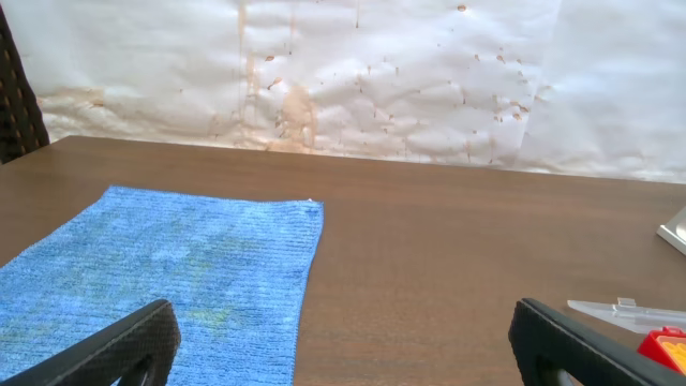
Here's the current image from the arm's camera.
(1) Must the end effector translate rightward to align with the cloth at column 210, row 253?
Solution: Nope
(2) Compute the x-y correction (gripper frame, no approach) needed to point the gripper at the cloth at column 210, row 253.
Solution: Left: 0.151 m; down: 0.150 m
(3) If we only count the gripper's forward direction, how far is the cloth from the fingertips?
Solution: About 0.226 m
